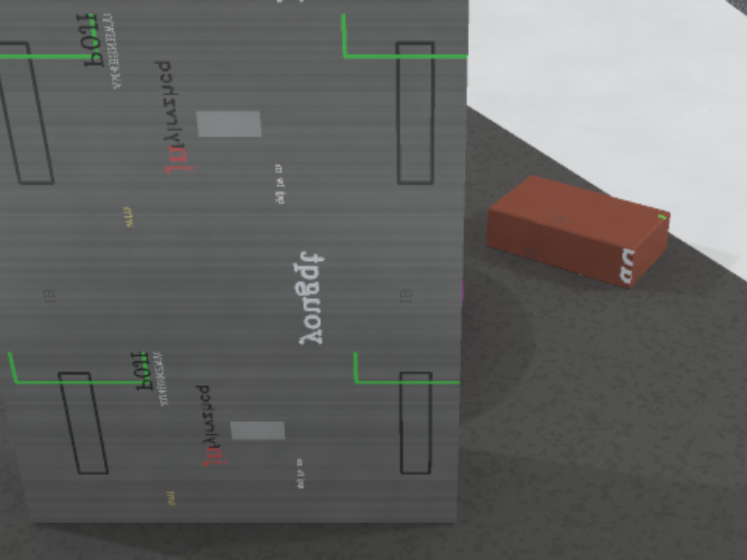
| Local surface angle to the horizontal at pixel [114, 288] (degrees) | 90 |
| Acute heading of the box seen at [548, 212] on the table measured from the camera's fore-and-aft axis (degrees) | 55 |
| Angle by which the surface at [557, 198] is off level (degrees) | 0 |
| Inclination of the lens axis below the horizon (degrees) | 31 |
